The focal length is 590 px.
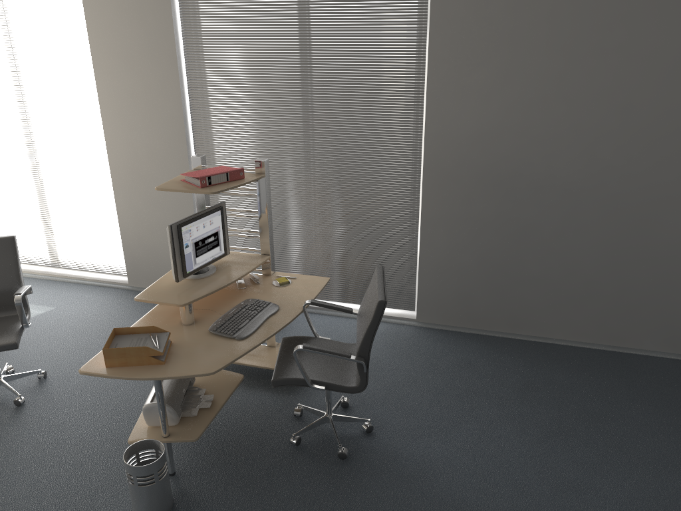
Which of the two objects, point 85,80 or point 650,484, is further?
point 85,80

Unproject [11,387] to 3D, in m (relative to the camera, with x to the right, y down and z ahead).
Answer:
(-2.27, 0.91, 4.06)

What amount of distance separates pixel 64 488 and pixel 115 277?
282cm

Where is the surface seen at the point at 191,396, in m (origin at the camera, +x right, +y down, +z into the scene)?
(-0.91, 0.87, 3.63)

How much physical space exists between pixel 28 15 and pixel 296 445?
421 cm

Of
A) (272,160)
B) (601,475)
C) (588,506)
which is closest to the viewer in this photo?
(588,506)

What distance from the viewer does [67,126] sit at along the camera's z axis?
17.5ft

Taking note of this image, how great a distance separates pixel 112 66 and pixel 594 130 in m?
3.80

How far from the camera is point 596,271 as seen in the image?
4.43 metres

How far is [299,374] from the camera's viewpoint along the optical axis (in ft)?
11.1

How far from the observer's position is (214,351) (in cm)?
328

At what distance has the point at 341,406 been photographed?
3.99 meters

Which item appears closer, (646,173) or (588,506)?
(588,506)

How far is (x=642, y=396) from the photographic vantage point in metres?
4.06

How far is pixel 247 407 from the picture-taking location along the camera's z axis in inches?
157

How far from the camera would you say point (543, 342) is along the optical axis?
15.5 ft

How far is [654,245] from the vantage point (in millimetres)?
4252

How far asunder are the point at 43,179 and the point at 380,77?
11.5 feet

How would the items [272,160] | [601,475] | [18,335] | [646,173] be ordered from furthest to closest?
[272,160] → [646,173] → [18,335] → [601,475]

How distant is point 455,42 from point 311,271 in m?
2.22

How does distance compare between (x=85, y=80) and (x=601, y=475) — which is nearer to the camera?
(x=601, y=475)

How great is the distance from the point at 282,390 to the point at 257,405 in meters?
0.22

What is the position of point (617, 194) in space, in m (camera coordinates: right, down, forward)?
(1.97, -0.43, 4.19)
